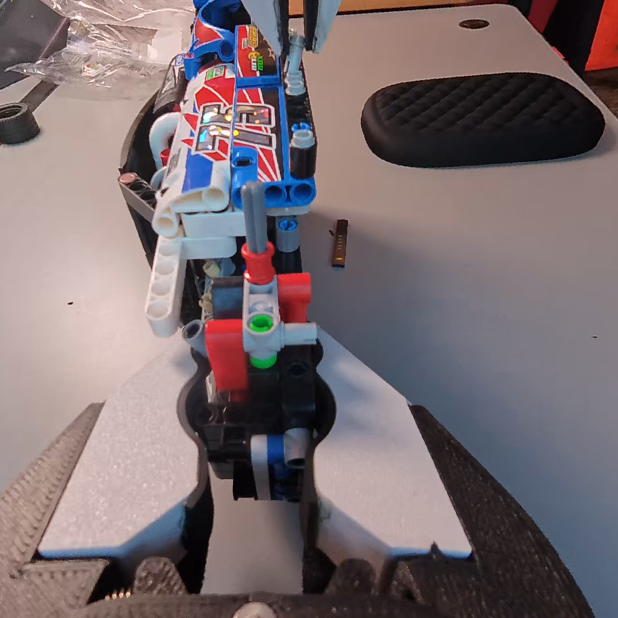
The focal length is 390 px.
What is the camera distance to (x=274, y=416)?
9.4 centimetres

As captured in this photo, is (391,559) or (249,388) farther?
(249,388)

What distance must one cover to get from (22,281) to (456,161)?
34.3cm

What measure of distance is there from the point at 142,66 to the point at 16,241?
0.999 ft

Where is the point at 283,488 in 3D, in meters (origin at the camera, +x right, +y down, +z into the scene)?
(-0.007, 0.050, 0.100)

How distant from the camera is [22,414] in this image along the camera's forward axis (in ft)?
0.593

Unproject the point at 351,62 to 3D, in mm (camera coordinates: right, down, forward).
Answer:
(43, -280, 510)

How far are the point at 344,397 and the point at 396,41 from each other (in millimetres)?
580

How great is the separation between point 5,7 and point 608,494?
2.373ft

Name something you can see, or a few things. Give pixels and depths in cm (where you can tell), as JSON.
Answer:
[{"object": "partly built car model", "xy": [237, 128], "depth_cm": 13.1}, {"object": "grey table", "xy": [494, 350], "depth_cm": 22.1}, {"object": "clear plastic bag", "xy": [108, 4]}, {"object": "small grey pin", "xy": [294, 53], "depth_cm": 13.7}]

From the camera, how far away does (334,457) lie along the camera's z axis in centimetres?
7.7

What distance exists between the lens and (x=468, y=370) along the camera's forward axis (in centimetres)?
21.2

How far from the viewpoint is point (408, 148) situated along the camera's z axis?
1.133ft

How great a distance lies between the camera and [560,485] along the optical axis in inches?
6.76

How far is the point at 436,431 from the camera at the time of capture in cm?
8.8

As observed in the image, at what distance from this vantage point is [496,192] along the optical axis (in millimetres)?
325

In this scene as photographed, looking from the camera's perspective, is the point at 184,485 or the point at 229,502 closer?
the point at 184,485
